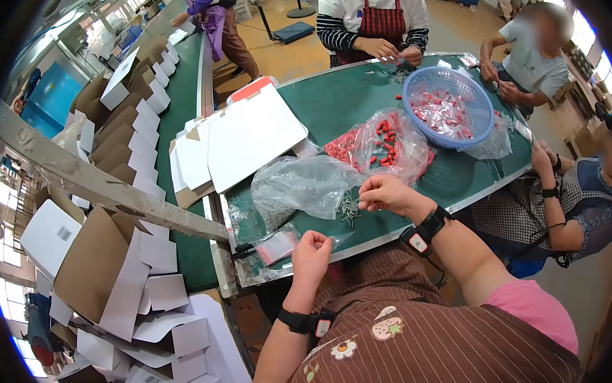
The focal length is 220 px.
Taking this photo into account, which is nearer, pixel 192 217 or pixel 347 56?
pixel 192 217

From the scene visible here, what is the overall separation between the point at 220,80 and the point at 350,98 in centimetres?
176.2

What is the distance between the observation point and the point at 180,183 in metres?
0.60

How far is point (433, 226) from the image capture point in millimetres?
347

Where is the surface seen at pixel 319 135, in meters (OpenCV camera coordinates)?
(0.037, -0.161, 0.598)

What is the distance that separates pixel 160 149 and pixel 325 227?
27.18 inches

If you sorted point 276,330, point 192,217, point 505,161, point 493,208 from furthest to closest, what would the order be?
point 493,208
point 505,161
point 192,217
point 276,330

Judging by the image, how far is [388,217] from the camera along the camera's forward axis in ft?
1.62

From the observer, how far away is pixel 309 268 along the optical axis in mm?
362

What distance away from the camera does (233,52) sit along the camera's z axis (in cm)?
141.5

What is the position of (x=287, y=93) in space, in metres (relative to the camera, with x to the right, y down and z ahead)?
(-0.062, -0.332, 0.674)

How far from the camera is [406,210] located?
0.39 m

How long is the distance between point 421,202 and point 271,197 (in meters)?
0.33

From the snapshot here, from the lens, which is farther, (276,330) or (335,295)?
(335,295)

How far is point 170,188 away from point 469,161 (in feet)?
3.12

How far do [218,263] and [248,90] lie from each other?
34.75 inches

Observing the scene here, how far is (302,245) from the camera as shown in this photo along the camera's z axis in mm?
398

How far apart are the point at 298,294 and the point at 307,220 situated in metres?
0.21

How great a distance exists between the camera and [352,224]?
0.51 meters

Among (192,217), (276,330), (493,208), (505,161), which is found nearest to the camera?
(276,330)

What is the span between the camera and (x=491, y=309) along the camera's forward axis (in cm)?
14.2

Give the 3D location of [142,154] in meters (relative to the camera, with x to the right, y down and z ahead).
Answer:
(-0.575, -0.138, 0.583)
